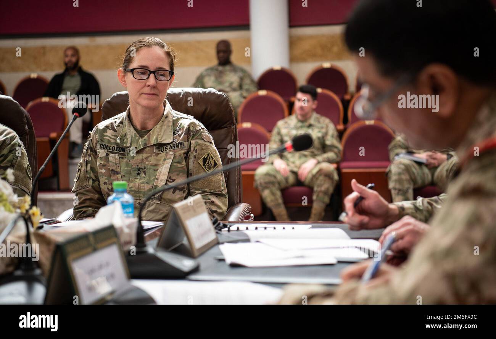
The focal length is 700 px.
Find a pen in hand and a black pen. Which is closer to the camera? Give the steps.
Pen in hand: at (379, 261), depth ≈ 108.3 cm
Black pen: at (355, 202), depth ≈ 143.2 cm
Depths: 108.3 < 143.2
Closer: pen in hand
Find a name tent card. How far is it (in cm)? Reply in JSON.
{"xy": [87, 268], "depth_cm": 106.8}
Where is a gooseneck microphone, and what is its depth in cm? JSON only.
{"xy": [160, 257], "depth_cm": 124.2}
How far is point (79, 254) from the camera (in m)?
1.061
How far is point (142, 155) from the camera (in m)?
2.053
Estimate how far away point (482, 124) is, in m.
0.931
